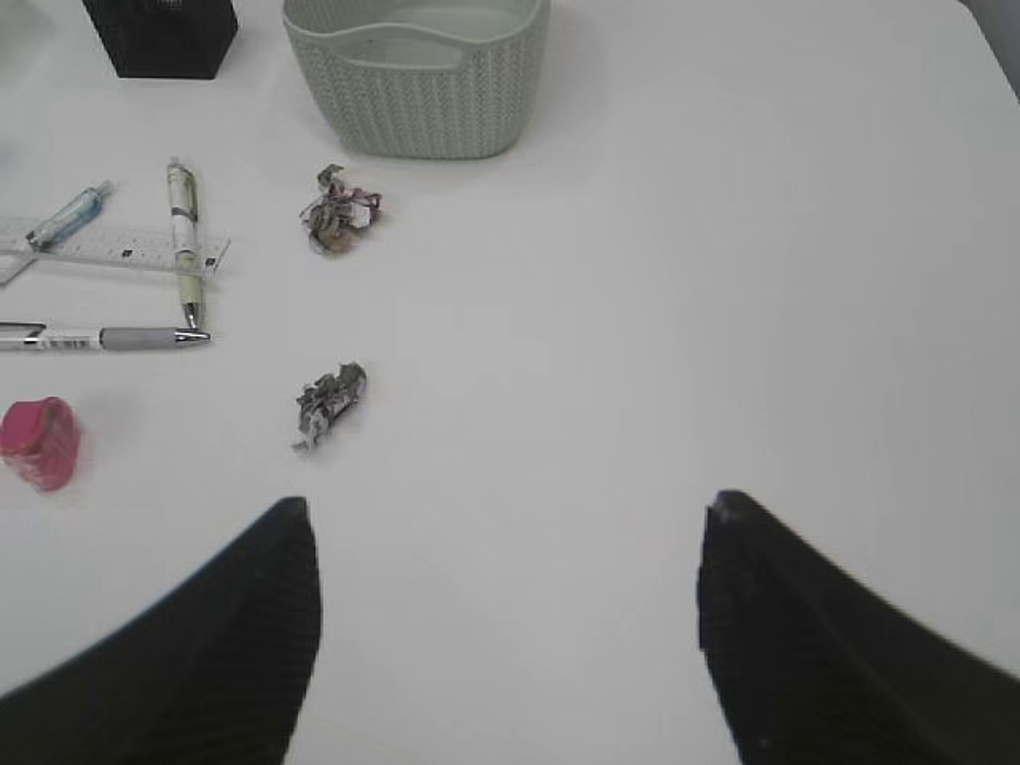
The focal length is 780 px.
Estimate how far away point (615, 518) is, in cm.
36.2
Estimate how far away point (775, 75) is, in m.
0.55
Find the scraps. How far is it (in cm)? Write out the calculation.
Location: (327, 397)
Edges: (298, 430), (357, 365)
Span in pixels = sqrt((357 - 298)^2 + (430 - 365)^2) = 88 px
Real span ≈ 4.6 cm
Distance = focal length * real span / span in pixels = 780 * 4.6 / 88 = 40.8 cm
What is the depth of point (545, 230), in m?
0.47
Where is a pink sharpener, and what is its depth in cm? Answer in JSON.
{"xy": [37, 442], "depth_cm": 36.0}
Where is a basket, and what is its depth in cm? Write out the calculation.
Location: (418, 72)
Edges: (305, 80), (537, 80)
Span in pixels = 537 - 305 = 232 px
Real span ≈ 14.1 cm
Distance = focal length * real span / span in pixels = 780 * 14.1 / 232 = 47.4 cm
